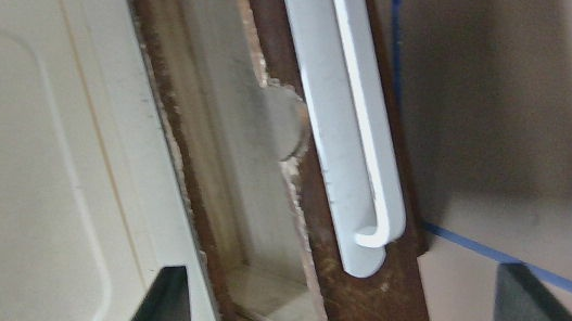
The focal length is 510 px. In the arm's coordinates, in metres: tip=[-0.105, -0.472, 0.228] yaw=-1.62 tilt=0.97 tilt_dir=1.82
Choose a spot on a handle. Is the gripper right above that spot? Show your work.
Handle: at (354, 115)
Going straight down, the gripper lands: right of the picture
Gap right in the picture ≈ -0.086 m
Gap up in the picture ≈ 0.005 m
Picture right, in the arm's axes = (cos(yaw), sin(yaw)) = (cos(-1.62), sin(-1.62)) = (-0.049, -0.999)
Picture up, in the arm's axes = (-sin(yaw), cos(yaw)) = (0.999, -0.049)
Move = gap right * picture right + gap up * picture up = -0.086 * (-0.049, -0.999) + 0.005 * (0.999, -0.049) = (0.009, 0.086) m
New position = tip + move = (-0.105, -0.472) + (0.009, 0.086) = (-0.096, -0.386) m
Length of the move = sqrt(0.009^2 + 0.086^2) = 0.086 m
Lined up (within 0.02 m)? 0.086 >= 0.02, so no
